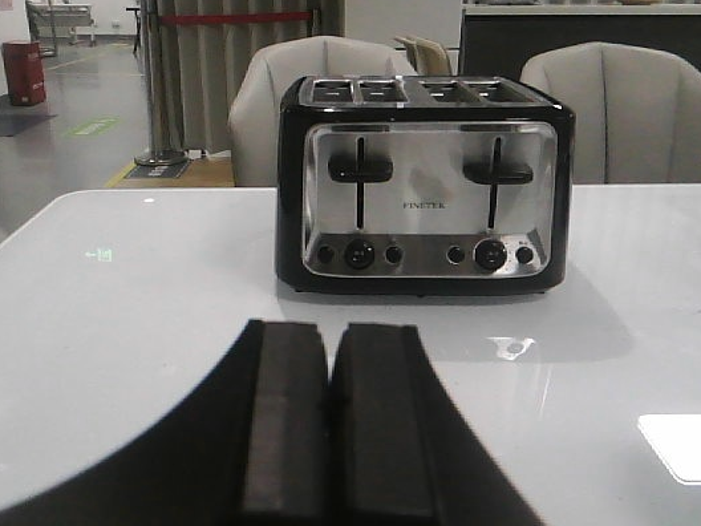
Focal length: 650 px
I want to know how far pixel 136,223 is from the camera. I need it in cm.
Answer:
78.0 centimetres
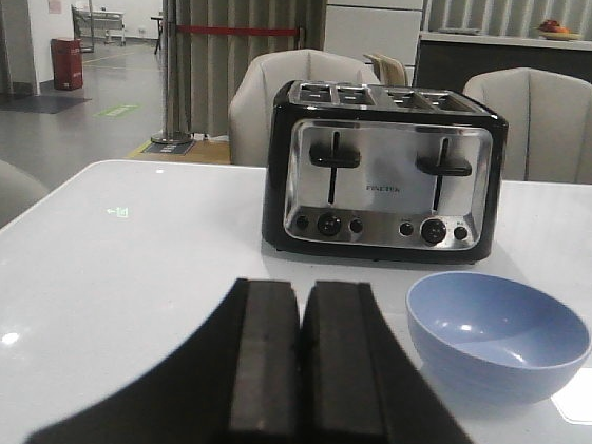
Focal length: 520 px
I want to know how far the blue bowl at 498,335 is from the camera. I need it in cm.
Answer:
45.3 centimetres
